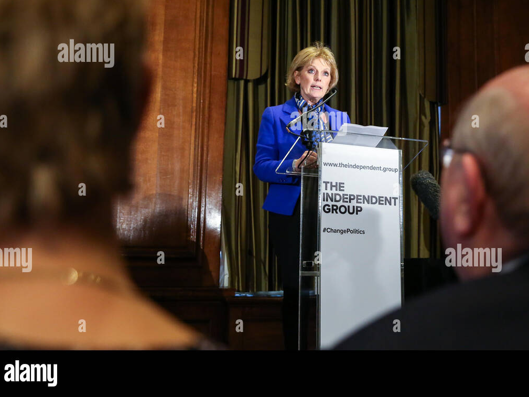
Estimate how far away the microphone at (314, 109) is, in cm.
316.6
